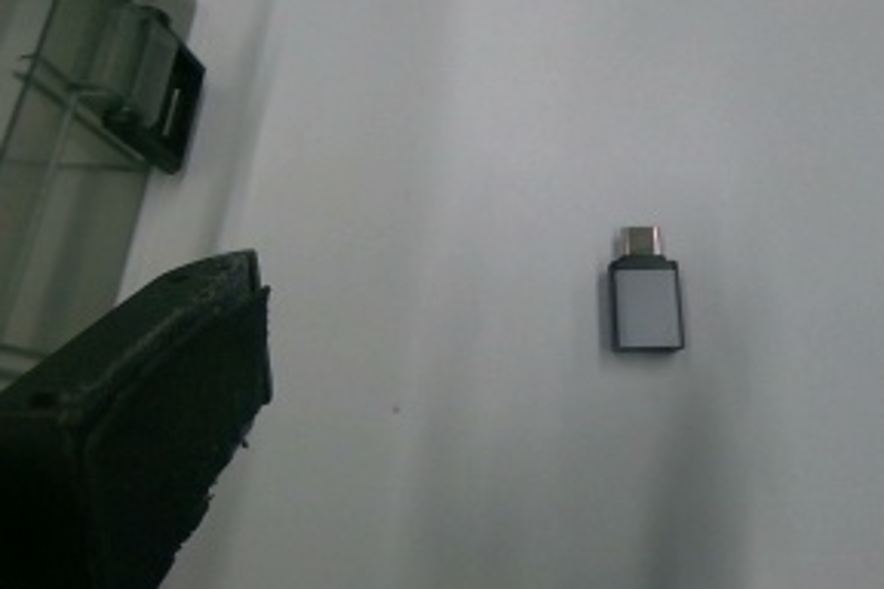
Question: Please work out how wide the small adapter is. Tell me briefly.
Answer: Measured across, the small adapter comes to 0.014 metres.

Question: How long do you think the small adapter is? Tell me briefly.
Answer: The true length of the small adapter, not its pixel size, is 0.026 metres.

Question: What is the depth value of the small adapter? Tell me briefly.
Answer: The small adapter lies at roughly 0.138 metres from the camera.

